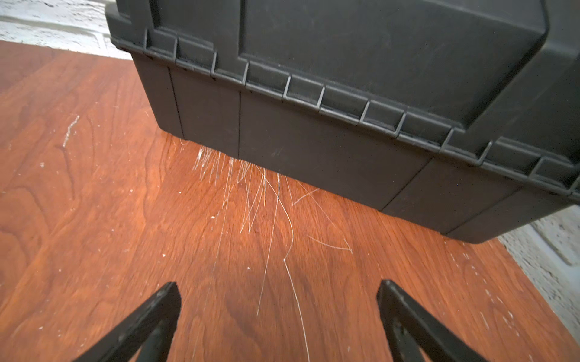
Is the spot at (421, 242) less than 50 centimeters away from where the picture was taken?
yes

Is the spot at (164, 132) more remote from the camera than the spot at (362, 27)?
yes

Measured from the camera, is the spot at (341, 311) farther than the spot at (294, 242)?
no

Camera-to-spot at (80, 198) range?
18.2 centimeters

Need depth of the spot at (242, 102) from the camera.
17.5 centimeters

